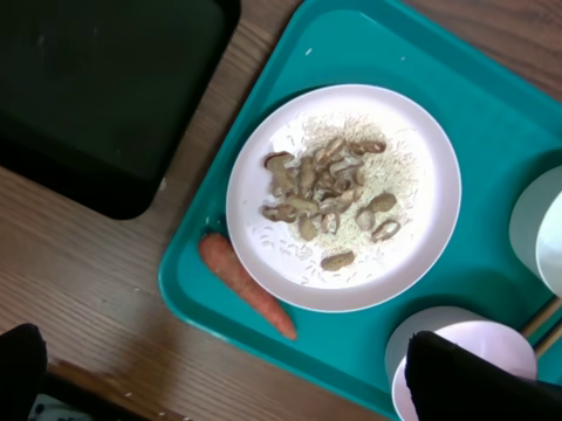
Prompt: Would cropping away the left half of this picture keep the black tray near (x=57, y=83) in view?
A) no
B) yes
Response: A

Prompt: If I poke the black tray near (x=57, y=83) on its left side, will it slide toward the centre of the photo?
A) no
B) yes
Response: B

